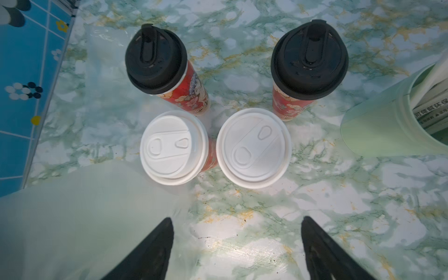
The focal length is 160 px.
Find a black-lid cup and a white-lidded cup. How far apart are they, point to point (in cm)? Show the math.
Black-lid cup: pixel (310, 55), depth ~ 17.9 cm
White-lidded cup: pixel (254, 146), depth ~ 17.5 cm
Offset across the image ~ 11.6 cm
Depth offset = 17.9 - 17.5 = 0.4 cm
Straight-line distance = sqrt(offset across the image**2 + depth offset**2) = sqrt(11.6**2 + 0.4**2) = 11.6 cm
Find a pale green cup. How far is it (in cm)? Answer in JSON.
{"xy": [381, 130], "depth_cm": 23.2}
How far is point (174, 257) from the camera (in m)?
0.33
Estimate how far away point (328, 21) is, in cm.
37.7
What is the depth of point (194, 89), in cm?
27.5
